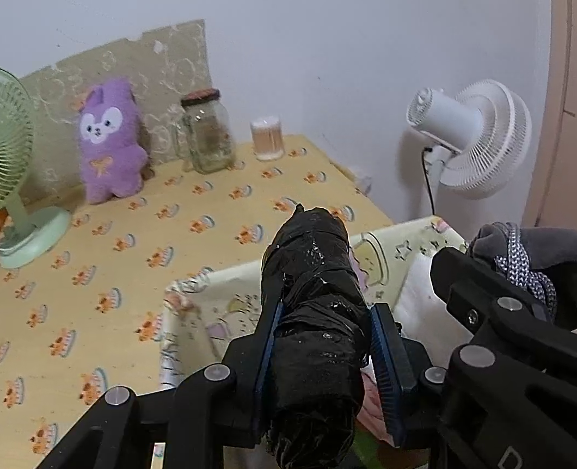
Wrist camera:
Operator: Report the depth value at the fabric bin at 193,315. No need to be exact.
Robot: It's roughly 20 cm from the lens.
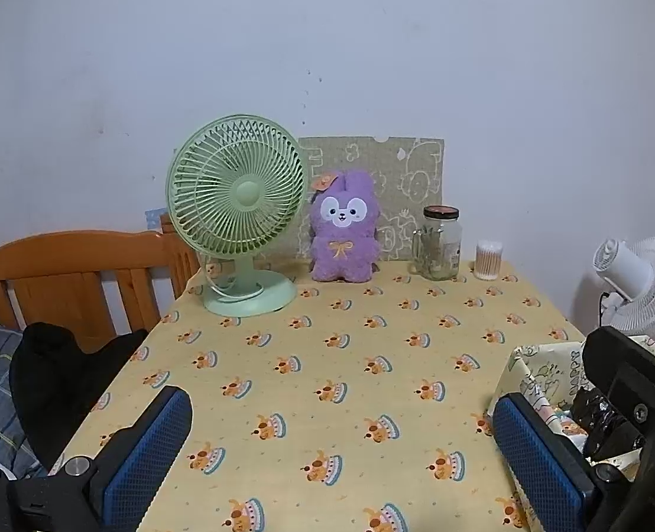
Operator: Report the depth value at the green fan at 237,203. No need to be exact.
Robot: It's roughly 49 cm from the lens.
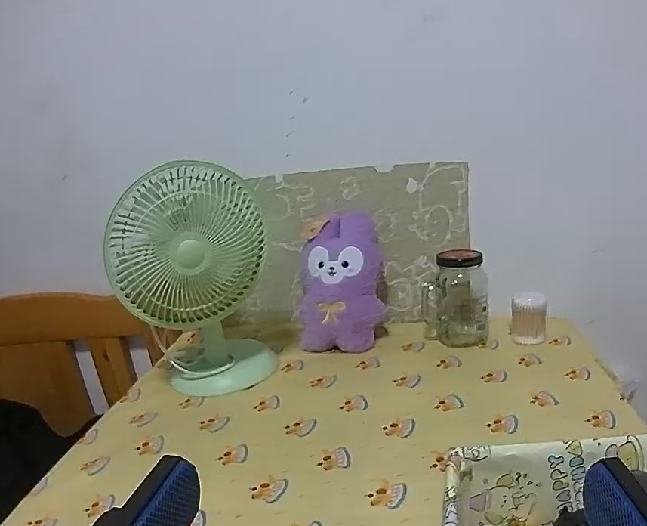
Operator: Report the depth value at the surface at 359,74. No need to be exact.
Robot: It's roughly 74 cm from the lens.
